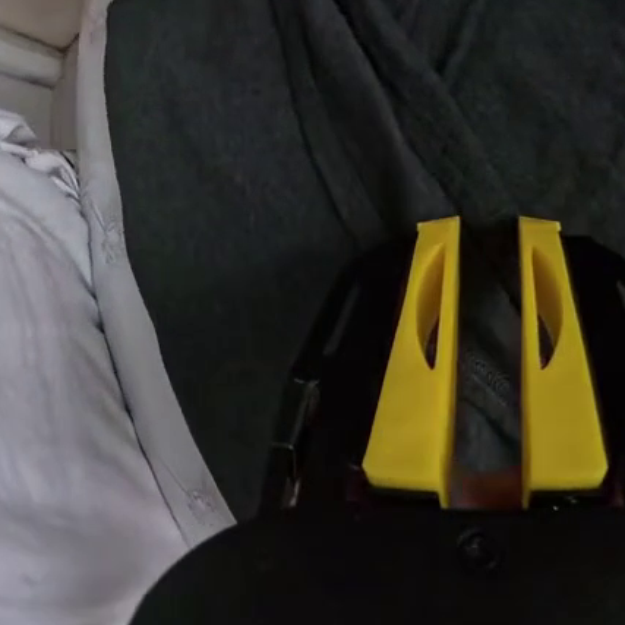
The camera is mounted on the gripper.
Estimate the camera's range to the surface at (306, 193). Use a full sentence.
As far as I can tell, the surface at (306, 193) is 19.7 centimeters from the camera.

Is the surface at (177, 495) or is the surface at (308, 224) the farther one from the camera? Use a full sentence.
As for the surface at (177, 495) and the surface at (308, 224), the farther away is the surface at (177, 495).

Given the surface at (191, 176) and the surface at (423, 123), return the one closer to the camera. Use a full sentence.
Comparing how far the surface at (191, 176) and the surface at (423, 123) are from the camera, the nearer is the surface at (423, 123).

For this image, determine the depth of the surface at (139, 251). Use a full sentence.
The depth at the surface at (139, 251) is 24.2 centimeters.

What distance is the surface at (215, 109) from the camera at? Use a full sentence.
The z-distance from the camera to the surface at (215, 109) is 21.5 centimeters.

